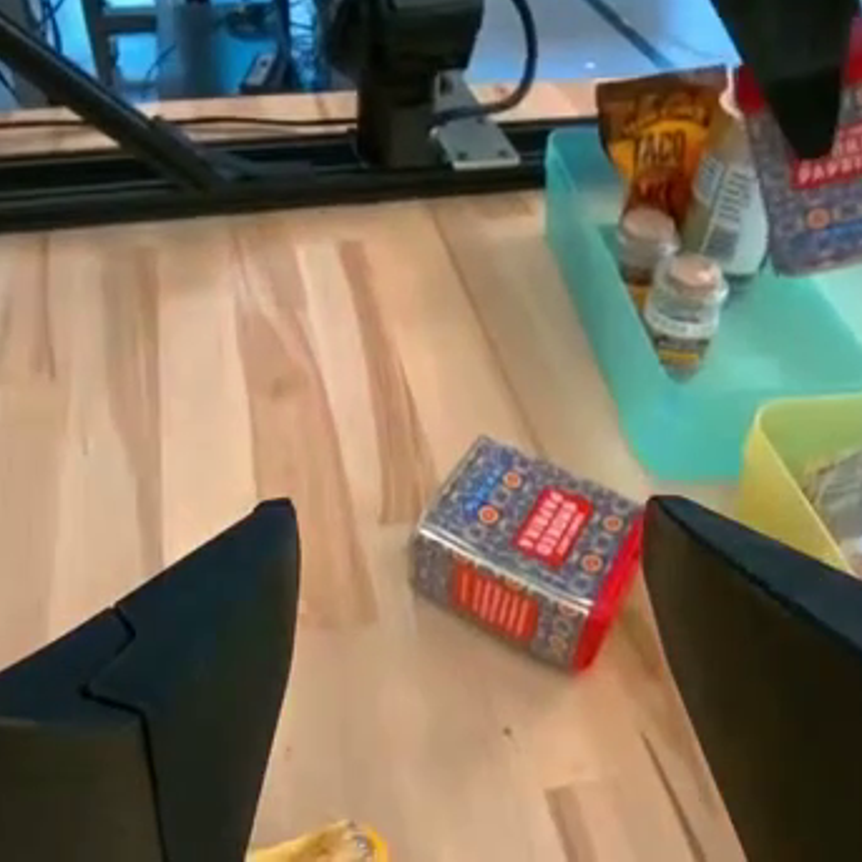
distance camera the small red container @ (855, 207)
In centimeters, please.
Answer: 30.7 centimeters
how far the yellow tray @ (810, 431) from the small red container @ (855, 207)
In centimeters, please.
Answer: 10.0 centimeters
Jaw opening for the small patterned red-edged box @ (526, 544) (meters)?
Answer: 0.081 meters
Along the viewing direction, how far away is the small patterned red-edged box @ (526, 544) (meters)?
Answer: 0.319 meters
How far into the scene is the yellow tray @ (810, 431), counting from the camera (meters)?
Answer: 0.357 meters
